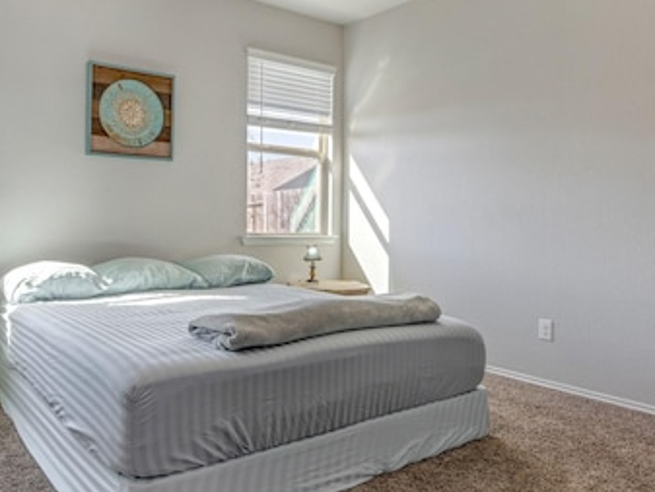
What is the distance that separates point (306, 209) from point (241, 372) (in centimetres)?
308

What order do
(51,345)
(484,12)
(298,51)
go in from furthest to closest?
1. (298,51)
2. (484,12)
3. (51,345)

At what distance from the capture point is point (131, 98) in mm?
3640

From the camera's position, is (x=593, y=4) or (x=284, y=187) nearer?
(x=593, y=4)

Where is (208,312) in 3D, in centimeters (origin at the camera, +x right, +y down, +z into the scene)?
(-57, 31, 267)

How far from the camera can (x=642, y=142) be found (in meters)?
3.23

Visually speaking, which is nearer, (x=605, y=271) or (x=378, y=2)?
(x=605, y=271)

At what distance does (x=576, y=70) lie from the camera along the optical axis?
346cm

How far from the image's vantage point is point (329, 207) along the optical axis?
16.2 ft

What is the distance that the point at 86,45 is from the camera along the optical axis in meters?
3.43

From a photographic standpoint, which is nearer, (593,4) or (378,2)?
(593,4)

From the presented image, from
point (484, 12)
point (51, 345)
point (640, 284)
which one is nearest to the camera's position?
point (51, 345)

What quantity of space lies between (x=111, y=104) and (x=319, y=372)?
2435 mm

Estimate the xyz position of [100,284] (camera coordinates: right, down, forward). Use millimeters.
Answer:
(-1275, 216, 3089)

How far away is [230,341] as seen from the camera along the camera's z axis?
1.93 m

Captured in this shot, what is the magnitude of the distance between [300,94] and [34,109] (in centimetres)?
215

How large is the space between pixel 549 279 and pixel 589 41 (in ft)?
4.58

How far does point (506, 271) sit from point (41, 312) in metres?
2.79

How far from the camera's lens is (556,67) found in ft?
11.6

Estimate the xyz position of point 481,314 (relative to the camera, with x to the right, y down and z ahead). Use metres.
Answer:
(1.01, 0.45, 4.01)

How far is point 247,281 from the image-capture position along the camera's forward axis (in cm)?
373

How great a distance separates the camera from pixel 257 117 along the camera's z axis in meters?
4.40

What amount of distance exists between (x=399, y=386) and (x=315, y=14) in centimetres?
337
